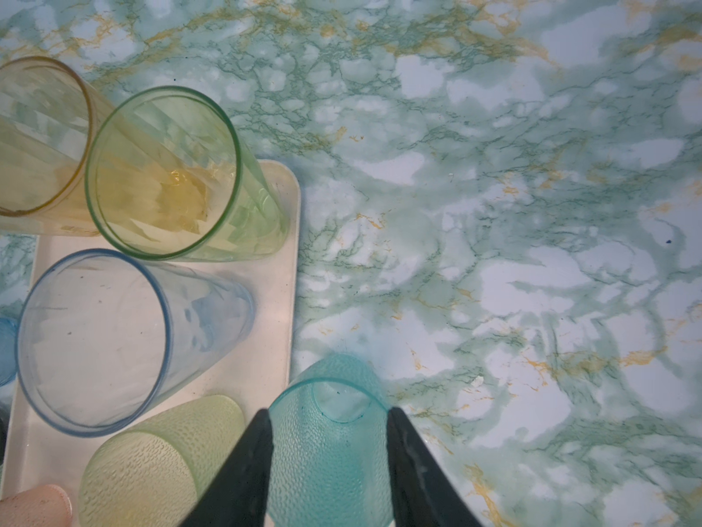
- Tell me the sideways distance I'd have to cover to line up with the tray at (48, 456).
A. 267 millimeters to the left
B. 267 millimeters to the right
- A.
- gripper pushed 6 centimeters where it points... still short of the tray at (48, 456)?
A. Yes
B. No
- A.
